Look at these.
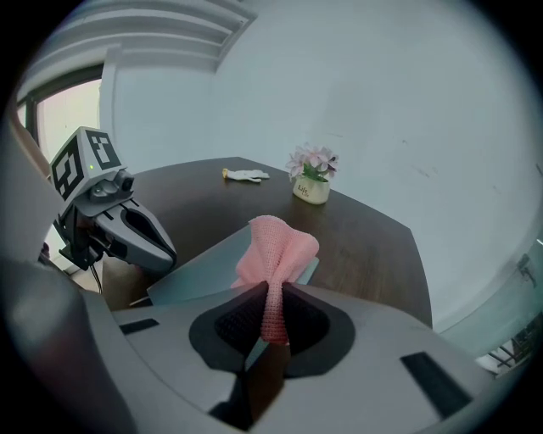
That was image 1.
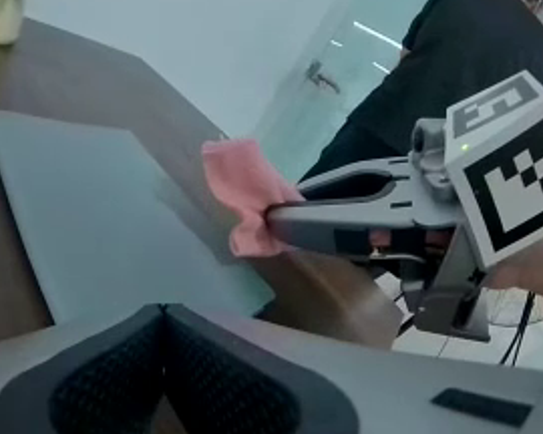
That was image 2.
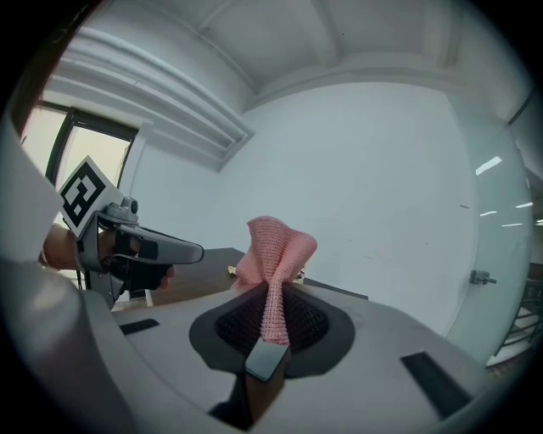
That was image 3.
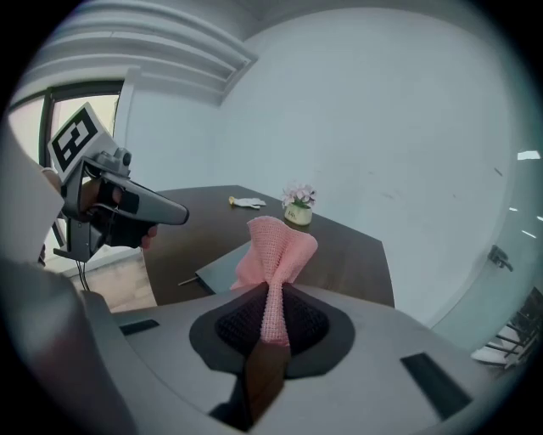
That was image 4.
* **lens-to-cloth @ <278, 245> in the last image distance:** 0.121 metres
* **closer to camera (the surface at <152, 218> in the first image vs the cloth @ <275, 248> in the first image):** the cloth @ <275, 248> in the first image
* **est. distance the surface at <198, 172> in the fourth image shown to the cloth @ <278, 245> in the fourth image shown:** 1.629 metres
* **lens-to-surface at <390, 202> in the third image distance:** 0.660 metres
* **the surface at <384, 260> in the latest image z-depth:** 0.428 metres
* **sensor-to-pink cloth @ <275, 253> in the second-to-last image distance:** 0.119 metres
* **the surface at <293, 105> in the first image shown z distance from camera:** 0.586 metres
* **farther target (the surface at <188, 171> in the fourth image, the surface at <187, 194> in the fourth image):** the surface at <188, 171> in the fourth image
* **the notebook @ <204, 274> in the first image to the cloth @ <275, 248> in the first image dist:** 0.122 metres
